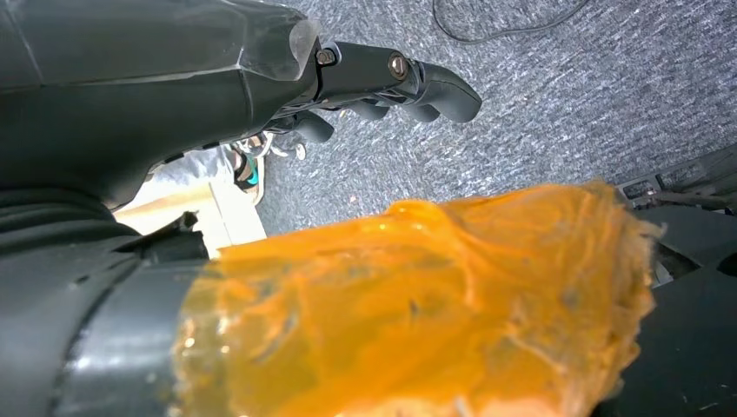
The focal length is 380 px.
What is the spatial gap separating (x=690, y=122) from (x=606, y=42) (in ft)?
0.536

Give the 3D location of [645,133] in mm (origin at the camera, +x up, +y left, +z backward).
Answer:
(107, -407, -547)

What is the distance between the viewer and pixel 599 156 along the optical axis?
59.6cm

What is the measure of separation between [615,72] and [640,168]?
14.9cm

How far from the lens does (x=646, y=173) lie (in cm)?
55.8

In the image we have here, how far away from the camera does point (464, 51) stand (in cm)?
71.5

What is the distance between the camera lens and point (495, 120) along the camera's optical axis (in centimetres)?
70.3

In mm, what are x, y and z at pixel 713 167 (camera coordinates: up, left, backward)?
(50, -451, -487)

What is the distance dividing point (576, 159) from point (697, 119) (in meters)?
0.159

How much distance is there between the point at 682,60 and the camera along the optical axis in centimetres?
50.2

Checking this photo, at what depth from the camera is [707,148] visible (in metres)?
0.503

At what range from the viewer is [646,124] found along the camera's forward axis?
54.5 centimetres

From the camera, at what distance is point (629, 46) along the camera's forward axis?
0.539 m

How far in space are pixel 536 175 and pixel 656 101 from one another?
20.2cm

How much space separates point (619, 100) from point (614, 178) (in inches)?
4.71

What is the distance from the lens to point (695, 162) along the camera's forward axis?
50.3 cm

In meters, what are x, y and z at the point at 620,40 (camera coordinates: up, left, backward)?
(0.243, -0.370, -0.545)

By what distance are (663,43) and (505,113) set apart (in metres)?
0.241
